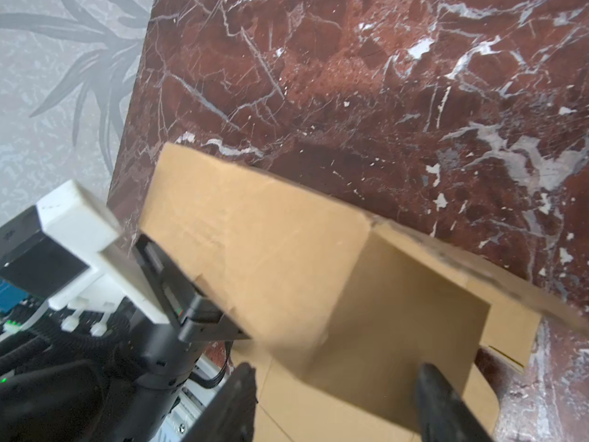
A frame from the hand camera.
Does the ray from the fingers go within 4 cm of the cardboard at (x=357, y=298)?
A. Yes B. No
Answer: A
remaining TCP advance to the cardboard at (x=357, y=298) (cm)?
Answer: 0.8 cm
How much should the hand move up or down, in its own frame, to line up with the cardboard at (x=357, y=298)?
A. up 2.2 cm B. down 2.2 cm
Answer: A
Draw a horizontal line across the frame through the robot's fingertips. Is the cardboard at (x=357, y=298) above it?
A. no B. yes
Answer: B
